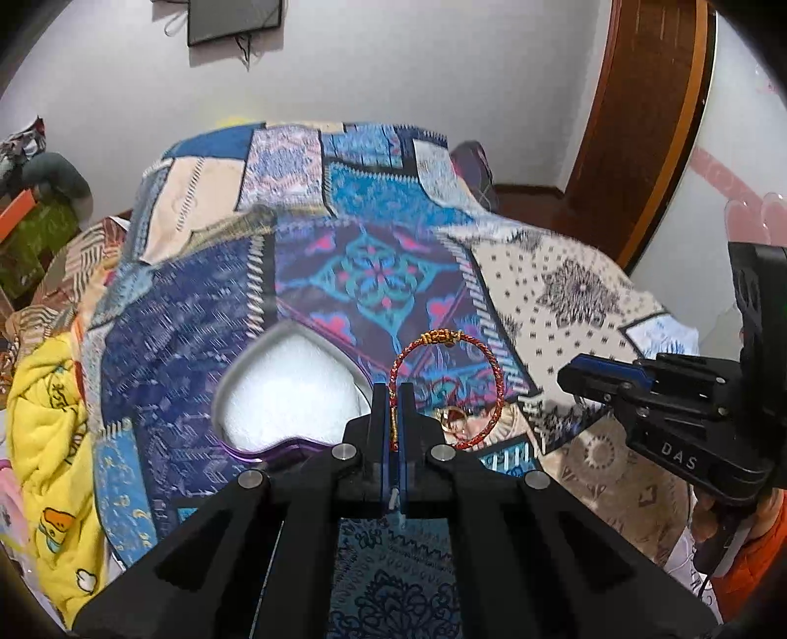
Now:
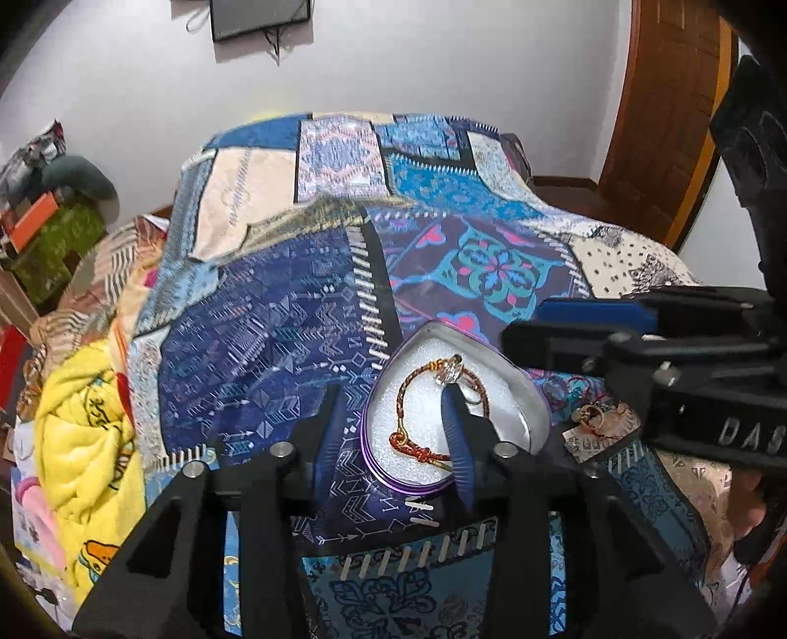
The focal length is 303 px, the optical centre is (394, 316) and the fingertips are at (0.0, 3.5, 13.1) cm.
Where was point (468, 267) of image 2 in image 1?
[348, 271]
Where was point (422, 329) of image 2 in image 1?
[280, 328]
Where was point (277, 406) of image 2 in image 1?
[174, 386]
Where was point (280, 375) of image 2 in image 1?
[179, 361]
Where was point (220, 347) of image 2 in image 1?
[142, 338]
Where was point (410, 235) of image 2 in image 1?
[304, 243]
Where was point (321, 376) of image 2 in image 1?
[207, 363]
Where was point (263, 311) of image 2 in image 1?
[173, 309]
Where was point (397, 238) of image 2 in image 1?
[291, 246]
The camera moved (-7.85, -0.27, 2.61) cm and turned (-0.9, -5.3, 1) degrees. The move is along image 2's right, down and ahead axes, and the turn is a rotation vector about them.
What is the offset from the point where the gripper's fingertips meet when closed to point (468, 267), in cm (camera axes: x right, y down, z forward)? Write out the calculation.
Same point in image 1: (348, 271)
Lens distortion: small
With the camera's turn undone = (348, 271) rotated by (0.9, 5.3, -1) degrees = (375, 267)
Disparity in x = 375 − 468 = -93 px
Pixels from centre = 375 − 394 = -19 px
Depth = (focal length × move right − pixels from centre × move ahead) ÷ disparity = (303 × (-7.85) − (-19) × 2.61) ÷ (-93) = (-2378.55 − (-49.59)) ÷ (-93) = -2328.96 ÷ (-93) = 25.0 cm
Right of the camera ≈ 6.3 cm
Down from the camera ≈ -4.2 cm
Offset = (right, down, depth) − fingertips = (6.3, -4.2, 25.0) − (0.0, 3.5, 13.1) = (6.3, -7.7, 11.9) cm
Between the fingers? no
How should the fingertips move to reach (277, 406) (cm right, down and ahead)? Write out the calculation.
Same point in image 1: (174, 386)
Lens distortion: too large to triangulate
Depth ≈ 17.4 cm
Right of the camera ≈ -7.4 cm
Down from the camera ≈ 5.6 cm
Offset = (right, down, depth) − fingertips = (-7.4, 5.6, 17.4) − (0.0, 3.5, 13.1) = (-7.4, 2.1, 4.3) cm
Between the fingers? no
